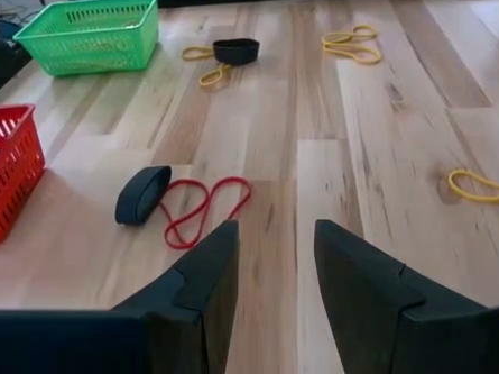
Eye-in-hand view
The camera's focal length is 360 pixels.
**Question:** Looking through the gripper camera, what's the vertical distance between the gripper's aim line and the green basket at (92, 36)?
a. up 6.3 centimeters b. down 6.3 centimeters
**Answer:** a

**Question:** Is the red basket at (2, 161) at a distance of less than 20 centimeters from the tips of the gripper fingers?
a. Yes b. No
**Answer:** b

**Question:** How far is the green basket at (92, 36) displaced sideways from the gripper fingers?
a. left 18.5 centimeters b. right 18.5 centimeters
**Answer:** a

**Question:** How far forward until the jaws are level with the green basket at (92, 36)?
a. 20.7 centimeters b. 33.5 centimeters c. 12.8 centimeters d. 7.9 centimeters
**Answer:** b

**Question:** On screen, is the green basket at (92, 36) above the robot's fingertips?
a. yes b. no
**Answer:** a

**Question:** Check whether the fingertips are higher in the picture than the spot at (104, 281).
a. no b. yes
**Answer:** b

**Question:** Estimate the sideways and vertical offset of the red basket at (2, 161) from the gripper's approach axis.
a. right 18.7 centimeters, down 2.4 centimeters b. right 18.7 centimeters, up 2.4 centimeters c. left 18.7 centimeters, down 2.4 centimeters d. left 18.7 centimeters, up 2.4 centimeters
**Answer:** c

